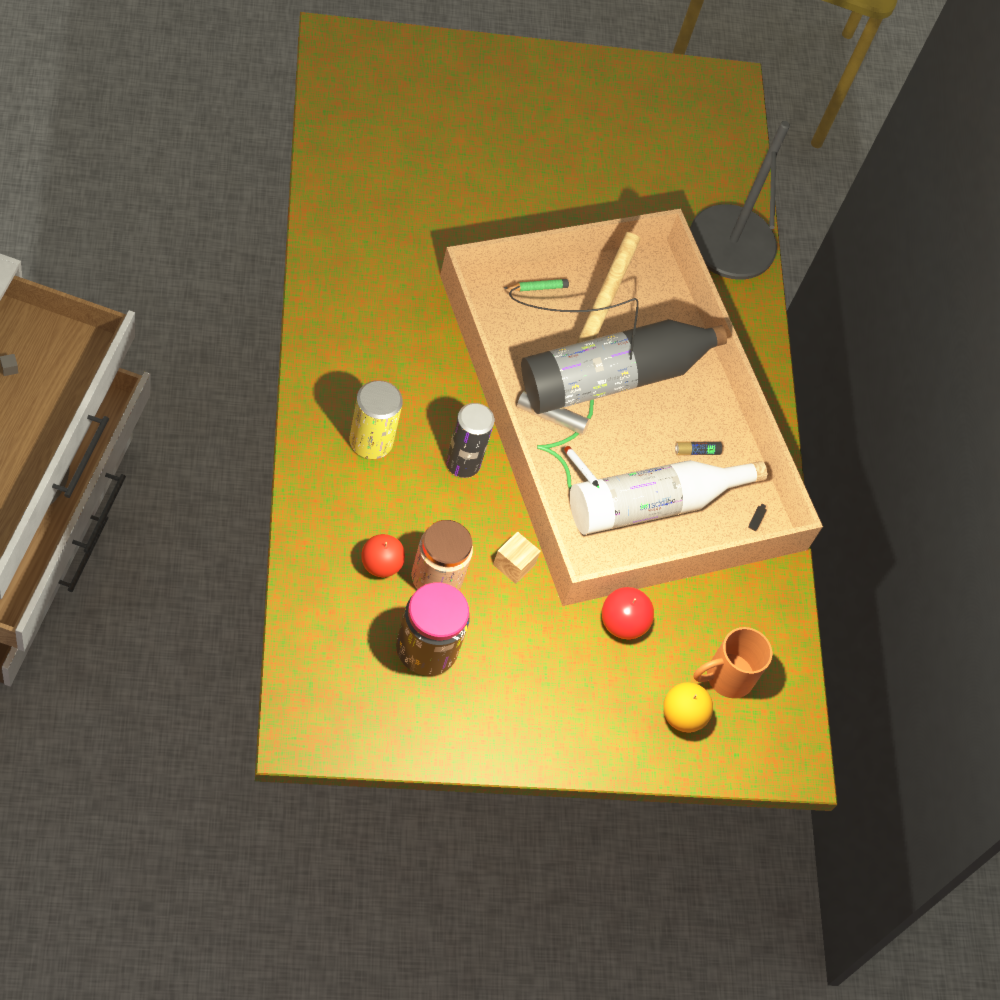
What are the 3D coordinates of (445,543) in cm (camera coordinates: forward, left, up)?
(262.1, 7.6, -6.1)

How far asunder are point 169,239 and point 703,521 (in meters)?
1.660

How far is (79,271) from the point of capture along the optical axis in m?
3.938

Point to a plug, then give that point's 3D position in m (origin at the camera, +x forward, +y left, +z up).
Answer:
[757,517], at (2.853, -0.391, -0.027)

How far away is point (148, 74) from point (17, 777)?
1684 millimetres

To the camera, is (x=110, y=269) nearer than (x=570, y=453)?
No

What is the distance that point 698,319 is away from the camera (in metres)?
3.026

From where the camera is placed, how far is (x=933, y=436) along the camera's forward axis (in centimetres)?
313.0

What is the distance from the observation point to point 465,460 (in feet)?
9.062

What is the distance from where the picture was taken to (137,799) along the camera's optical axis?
3400 millimetres

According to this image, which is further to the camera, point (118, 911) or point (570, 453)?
point (118, 911)

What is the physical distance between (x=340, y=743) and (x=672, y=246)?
1033 mm

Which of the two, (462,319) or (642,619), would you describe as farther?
(462,319)

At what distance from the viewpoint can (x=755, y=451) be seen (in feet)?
9.573

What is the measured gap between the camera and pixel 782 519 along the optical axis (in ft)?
9.399

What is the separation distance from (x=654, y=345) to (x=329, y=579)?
59.8 centimetres

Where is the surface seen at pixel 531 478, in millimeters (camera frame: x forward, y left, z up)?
(2751, -46, 31)

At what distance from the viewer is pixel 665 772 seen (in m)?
2.630
